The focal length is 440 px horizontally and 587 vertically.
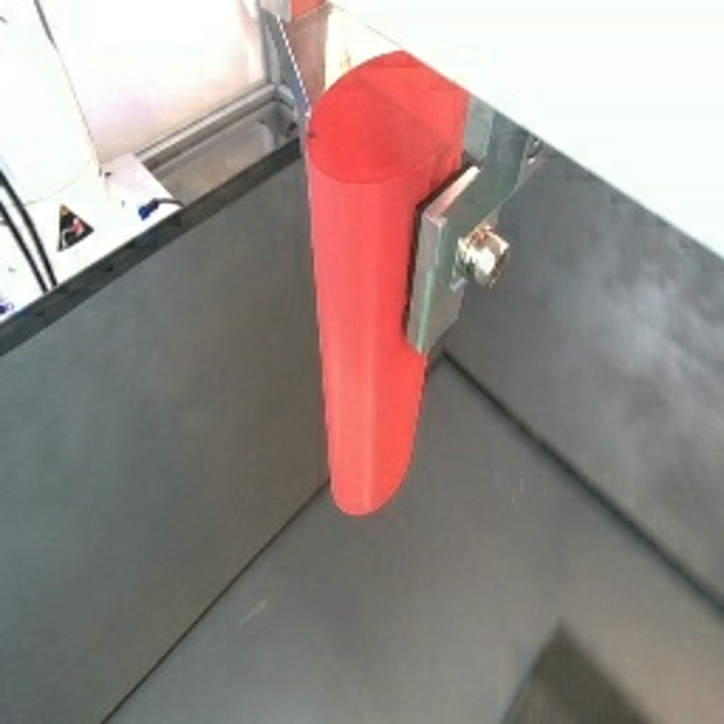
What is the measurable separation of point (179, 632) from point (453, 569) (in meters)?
0.23

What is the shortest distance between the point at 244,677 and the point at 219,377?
0.596ft

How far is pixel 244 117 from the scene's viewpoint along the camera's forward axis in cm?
86.8

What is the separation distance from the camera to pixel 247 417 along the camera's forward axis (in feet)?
1.26

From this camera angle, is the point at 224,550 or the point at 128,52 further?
the point at 128,52

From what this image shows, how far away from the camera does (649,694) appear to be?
0.34 metres

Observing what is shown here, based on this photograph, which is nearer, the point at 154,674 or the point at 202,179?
the point at 154,674

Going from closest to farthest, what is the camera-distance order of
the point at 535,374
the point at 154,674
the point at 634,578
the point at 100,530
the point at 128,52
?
the point at 100,530, the point at 154,674, the point at 634,578, the point at 535,374, the point at 128,52

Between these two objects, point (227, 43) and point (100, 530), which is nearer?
point (100, 530)

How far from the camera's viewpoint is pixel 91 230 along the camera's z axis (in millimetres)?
454

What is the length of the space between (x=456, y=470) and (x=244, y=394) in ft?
0.69

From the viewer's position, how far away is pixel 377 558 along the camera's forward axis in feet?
1.29

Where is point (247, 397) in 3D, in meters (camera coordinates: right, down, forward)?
(-0.092, 0.021, 0.385)

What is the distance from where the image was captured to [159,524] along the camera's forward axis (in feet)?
1.15

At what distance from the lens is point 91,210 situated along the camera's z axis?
1.484ft

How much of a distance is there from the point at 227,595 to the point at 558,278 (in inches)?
15.07

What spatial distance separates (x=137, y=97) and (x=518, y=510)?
79.0 centimetres

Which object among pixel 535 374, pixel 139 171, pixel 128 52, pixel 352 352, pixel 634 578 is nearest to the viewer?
pixel 352 352

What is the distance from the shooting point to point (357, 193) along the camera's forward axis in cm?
11.4

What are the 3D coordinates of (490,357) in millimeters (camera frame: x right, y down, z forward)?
(146, -6, 472)

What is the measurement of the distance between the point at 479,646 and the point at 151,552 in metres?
0.27

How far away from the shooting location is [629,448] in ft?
1.31

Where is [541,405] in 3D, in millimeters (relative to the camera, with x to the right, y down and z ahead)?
(188, 31, 442)
